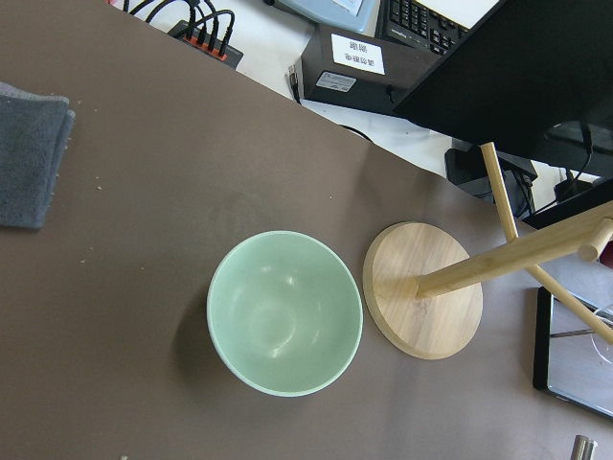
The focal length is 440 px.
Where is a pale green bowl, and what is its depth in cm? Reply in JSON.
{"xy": [283, 309], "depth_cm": 40.5}
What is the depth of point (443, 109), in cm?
50.3
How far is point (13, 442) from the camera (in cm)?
30.8
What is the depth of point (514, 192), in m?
0.694
